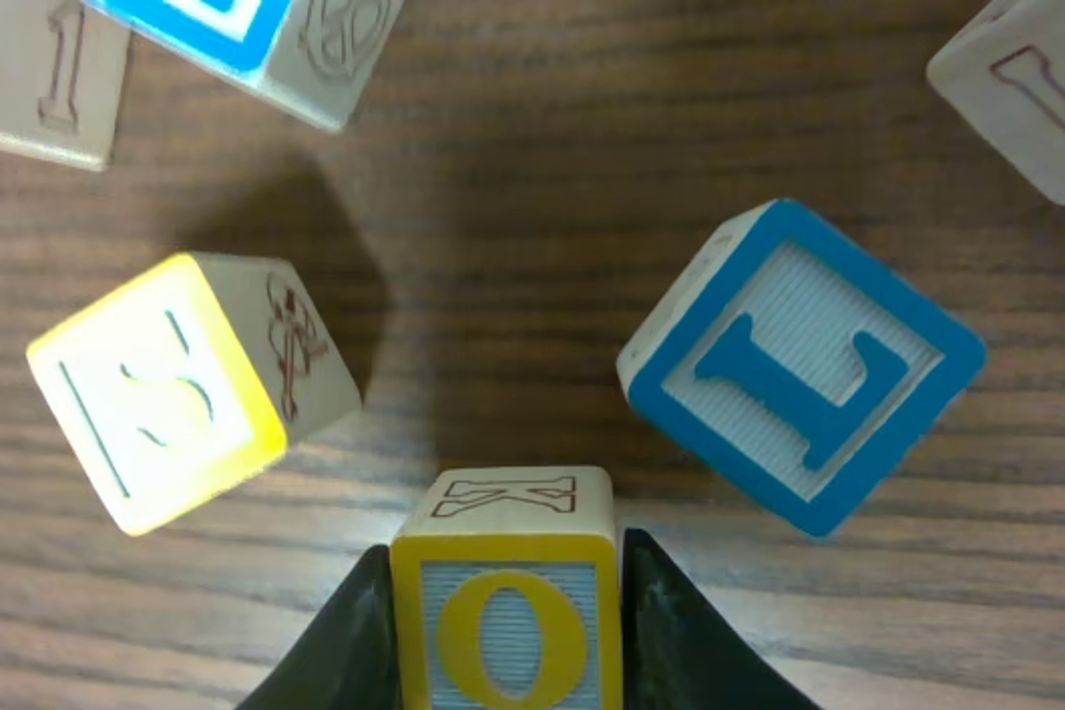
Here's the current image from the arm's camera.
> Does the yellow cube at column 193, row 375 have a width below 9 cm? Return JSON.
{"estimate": true}
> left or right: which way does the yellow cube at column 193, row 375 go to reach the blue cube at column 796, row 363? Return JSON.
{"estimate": "right"}
